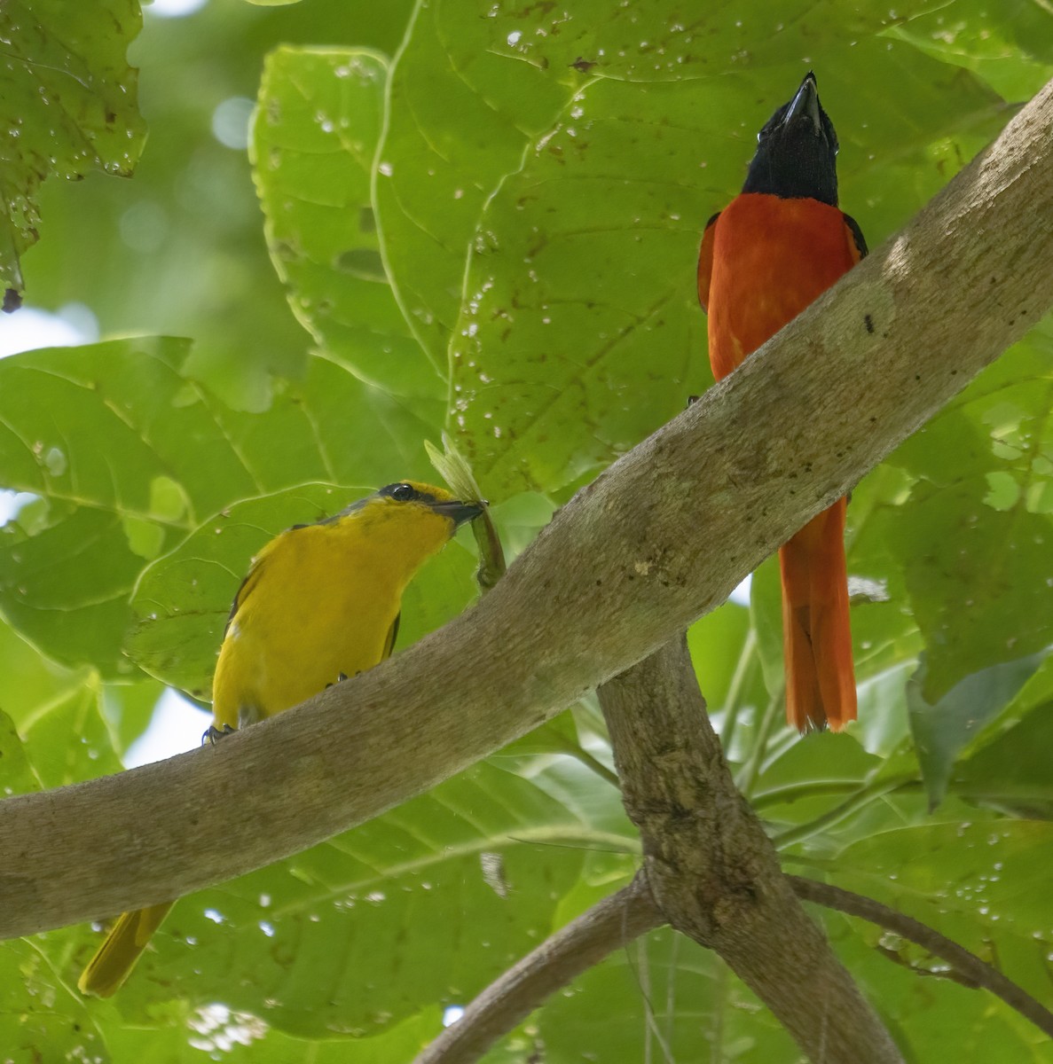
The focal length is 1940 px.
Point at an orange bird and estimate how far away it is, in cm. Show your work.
Pixel: (751, 310)
Edge pixels: (805, 76), (821, 725)
Size in pixels = √((821 - 805)² + (725 - 76)²) = 649 px
Real size ≈ 18.5 cm
Depth = focal length × real size / size in pixels = 1940 × 18.5 / 649 = 55.3 cm
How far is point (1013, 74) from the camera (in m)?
0.581
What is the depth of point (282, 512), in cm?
57.7
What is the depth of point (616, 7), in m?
0.487
